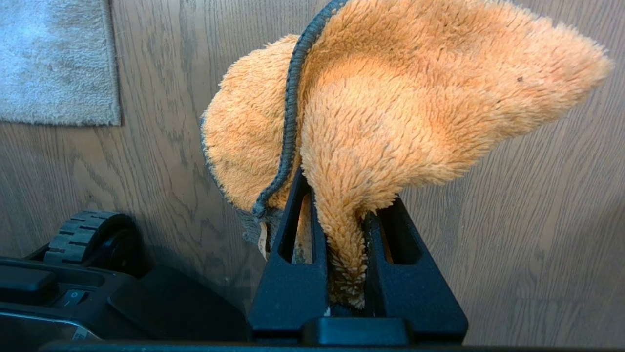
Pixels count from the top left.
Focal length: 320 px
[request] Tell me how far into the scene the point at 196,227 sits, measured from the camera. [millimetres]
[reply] 524 millimetres
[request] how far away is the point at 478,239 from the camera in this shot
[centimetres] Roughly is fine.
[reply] 52 centimetres
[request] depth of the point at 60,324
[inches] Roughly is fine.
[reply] 11 inches
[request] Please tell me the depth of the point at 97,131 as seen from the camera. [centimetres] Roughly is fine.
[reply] 48 centimetres
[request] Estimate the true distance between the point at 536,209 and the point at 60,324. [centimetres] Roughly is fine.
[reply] 63 centimetres
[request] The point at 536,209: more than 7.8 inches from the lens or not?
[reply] yes
